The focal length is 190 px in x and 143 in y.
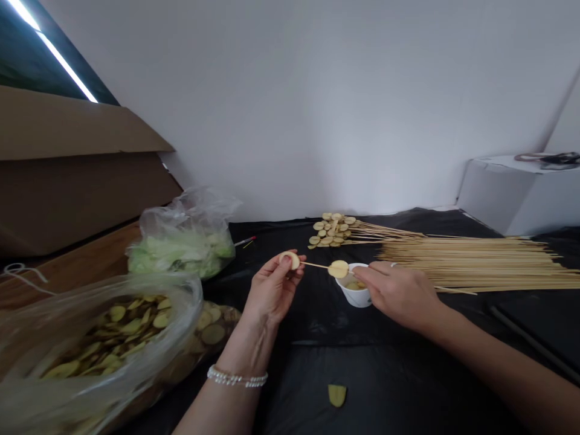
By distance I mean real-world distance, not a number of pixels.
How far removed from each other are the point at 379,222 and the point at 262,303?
49.4 cm

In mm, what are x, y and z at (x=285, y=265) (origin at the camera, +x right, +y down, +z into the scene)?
(-6, 99, 302)

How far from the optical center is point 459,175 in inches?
21.10

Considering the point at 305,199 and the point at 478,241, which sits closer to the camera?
the point at 478,241

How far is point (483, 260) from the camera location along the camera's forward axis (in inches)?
12.54

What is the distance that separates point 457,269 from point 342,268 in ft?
0.90

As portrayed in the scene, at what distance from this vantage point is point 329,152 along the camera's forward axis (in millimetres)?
628

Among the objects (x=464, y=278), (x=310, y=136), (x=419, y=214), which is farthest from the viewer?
(x=310, y=136)

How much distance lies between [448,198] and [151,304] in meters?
0.90

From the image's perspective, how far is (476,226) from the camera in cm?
45.4

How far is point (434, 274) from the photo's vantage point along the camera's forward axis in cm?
33.7

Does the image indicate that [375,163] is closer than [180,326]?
No

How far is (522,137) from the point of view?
1.415ft

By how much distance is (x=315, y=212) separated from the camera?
2.302 feet

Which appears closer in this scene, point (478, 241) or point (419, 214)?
point (478, 241)

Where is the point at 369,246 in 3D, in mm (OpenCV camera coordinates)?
(218, 105, 481)

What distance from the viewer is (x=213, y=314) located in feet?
1.14

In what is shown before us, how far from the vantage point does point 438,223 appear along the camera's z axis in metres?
0.51

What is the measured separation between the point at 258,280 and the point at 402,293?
20.6 cm

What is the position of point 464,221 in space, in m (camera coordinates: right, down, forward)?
(0.539, 0.018, 0.487)

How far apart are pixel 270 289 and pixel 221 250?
11.98 inches

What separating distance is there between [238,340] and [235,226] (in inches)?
22.87

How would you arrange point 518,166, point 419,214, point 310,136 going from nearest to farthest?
point 518,166, point 419,214, point 310,136
